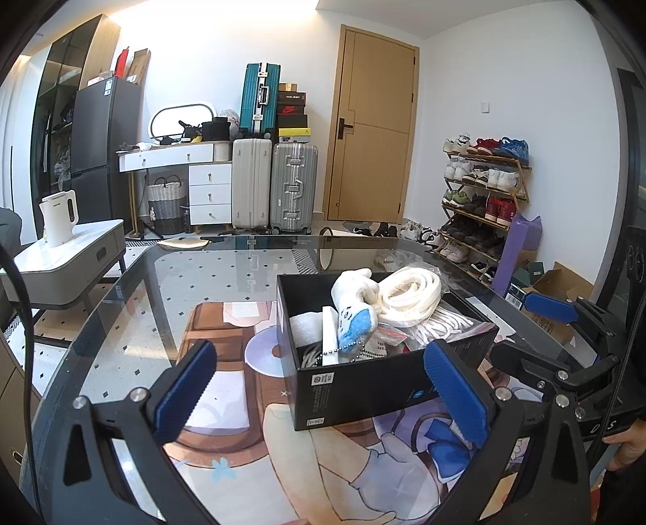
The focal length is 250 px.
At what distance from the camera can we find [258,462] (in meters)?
0.13

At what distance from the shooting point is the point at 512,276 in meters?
1.13

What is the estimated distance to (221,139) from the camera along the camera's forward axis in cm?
161.0

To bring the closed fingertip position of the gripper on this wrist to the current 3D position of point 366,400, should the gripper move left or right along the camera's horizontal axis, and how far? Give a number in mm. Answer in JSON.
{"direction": "right", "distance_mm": 32}

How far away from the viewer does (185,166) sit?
1673 millimetres

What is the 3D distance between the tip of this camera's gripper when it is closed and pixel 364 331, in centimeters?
4.2

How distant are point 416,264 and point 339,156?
204.4 centimetres

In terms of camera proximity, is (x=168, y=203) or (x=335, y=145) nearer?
(x=168, y=203)

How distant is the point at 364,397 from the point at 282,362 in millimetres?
86

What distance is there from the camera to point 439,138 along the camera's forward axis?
1962 millimetres

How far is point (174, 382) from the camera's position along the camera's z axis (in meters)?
0.07

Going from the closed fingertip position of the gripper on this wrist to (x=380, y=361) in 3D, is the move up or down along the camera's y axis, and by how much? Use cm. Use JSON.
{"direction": "down", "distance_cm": 2.1}

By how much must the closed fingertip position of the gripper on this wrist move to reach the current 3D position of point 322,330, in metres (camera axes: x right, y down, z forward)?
(0.001, 0.012, 0.051)

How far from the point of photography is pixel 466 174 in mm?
1433

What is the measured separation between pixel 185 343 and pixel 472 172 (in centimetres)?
186.4

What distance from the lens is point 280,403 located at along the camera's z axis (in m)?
0.18

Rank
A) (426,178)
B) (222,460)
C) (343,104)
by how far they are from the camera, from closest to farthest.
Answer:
(222,460)
(343,104)
(426,178)

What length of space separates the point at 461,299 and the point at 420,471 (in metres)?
0.17

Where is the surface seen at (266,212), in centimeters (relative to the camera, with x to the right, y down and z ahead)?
(-43.5, -44.1, 187.3)

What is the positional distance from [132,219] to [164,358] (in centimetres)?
223.6

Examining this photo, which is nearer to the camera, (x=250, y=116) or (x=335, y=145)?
(x=250, y=116)

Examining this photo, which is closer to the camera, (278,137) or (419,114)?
(278,137)

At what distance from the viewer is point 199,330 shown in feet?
0.81

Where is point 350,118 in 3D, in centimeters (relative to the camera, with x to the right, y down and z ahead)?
(27.8, -147.6, 211.3)

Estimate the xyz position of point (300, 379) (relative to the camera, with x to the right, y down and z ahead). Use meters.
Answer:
(-0.012, 0.063, 0.131)

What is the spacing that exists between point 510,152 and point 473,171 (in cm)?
39.4

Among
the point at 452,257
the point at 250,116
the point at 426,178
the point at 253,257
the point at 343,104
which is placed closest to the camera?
the point at 253,257
